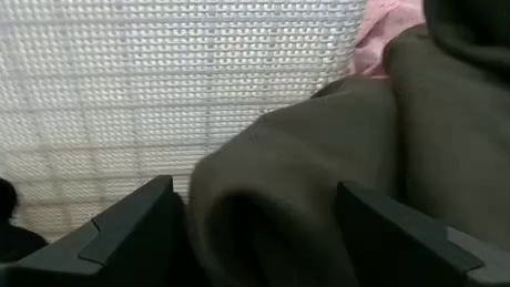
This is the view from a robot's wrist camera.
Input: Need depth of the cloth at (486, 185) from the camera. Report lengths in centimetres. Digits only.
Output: 11.4
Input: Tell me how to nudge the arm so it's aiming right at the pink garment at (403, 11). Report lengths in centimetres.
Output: 18.3 to the right; 4.2 up
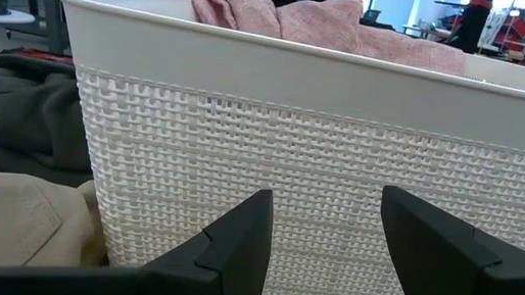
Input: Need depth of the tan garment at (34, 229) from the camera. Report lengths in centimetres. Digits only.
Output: 14.8
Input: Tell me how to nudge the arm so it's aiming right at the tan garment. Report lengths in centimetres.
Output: 13.1 to the left; 3.1 down
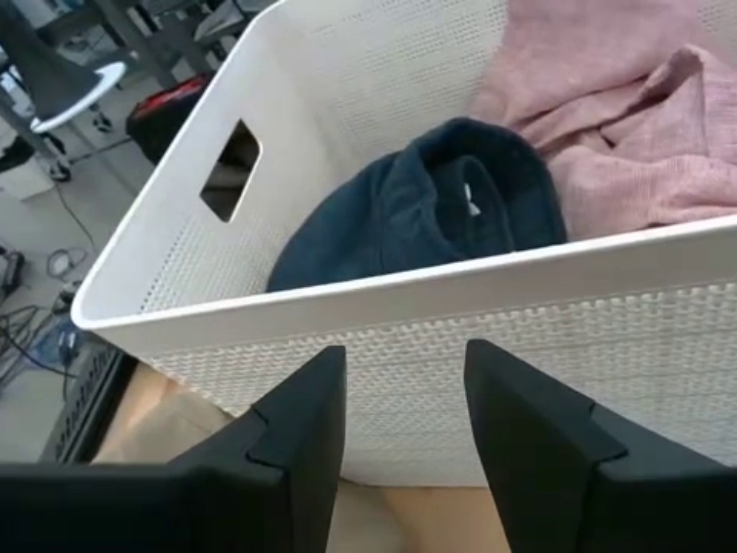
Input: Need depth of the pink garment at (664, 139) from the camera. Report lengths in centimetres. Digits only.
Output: 25.1
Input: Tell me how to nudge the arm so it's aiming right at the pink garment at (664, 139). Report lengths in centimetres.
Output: 14.1 to the right; 3.8 up
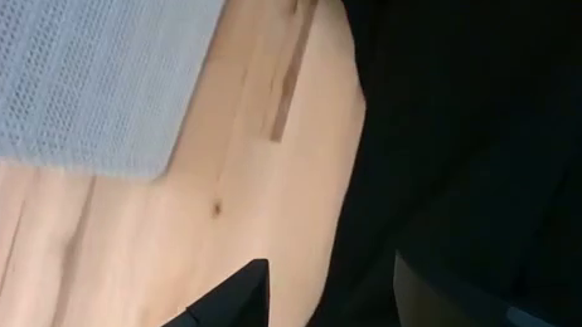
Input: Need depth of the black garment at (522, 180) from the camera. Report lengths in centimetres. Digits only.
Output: 23.8
